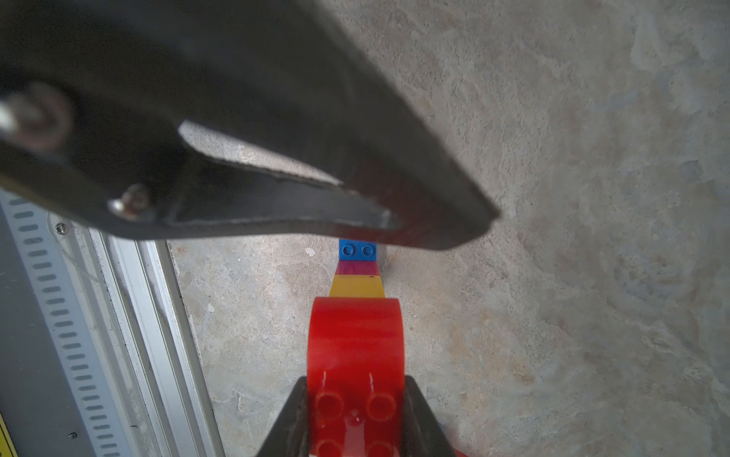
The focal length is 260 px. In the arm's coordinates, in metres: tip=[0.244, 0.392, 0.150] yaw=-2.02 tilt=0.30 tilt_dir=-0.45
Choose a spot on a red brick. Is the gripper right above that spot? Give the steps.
Red brick: at (356, 340)
Going straight down, the gripper lands at: (355, 387)
Gap right in the picture: about 0.000 m
Gap up in the picture: about 0.023 m
Picture right, in the arm's axes = (cos(yaw), sin(yaw)) = (cos(-2.02), sin(-2.02)) = (-0.434, -0.901)
Picture up, in the arm's axes = (-sin(yaw), cos(yaw)) = (0.901, -0.434)
Move = gap right * picture right + gap up * picture up = 0.000 * (-0.434, -0.901) + 0.023 * (0.901, -0.434) = (0.021, -0.010) m
Target = tip + move = (0.244, 0.392) + (0.021, -0.010) = (0.265, 0.382) m
Length of the move = sqrt(0.021^2 + (-0.010)^2) = 0.023 m
Lined up (within 0.02 m)? 0.023 >= 0.02, so no
